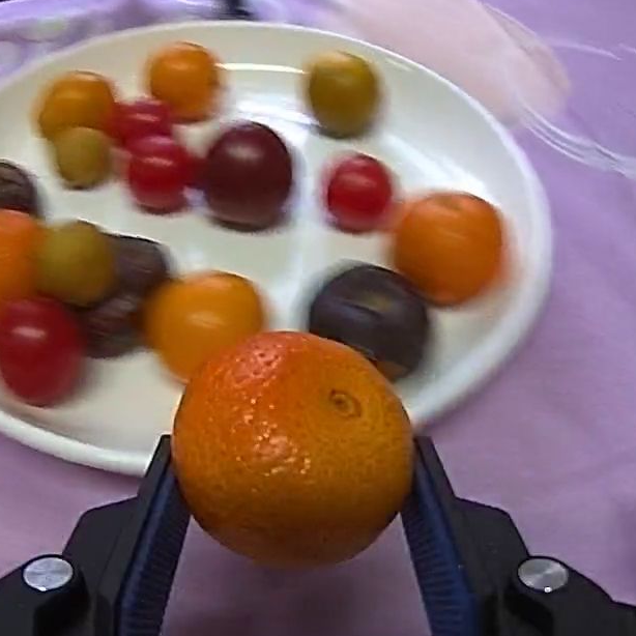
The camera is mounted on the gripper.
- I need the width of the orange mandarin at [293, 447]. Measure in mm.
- The physical width of the orange mandarin at [293, 447] comes out to 41 mm.
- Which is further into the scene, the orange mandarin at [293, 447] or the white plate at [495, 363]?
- Between the orange mandarin at [293, 447] and the white plate at [495, 363], the object deeper in the scene is the white plate.
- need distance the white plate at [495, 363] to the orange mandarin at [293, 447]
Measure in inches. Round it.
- The real-world distance between the white plate at [495, 363] and the orange mandarin at [293, 447] is approximately 4 in.
